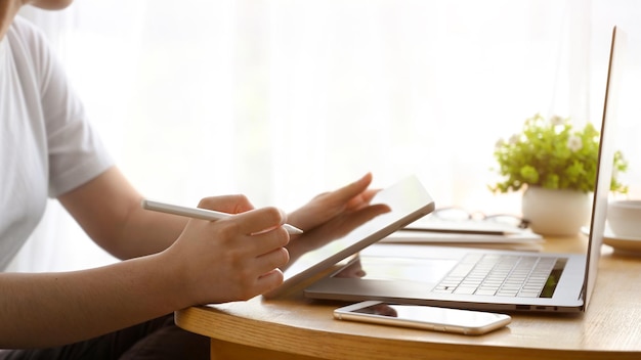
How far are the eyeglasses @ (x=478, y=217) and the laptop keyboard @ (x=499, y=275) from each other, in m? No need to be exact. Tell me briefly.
approx 0.5m

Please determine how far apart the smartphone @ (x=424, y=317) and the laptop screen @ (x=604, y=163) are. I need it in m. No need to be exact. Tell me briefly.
~0.2m

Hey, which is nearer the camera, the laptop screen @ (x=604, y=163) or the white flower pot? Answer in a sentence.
The laptop screen is the nearer one.

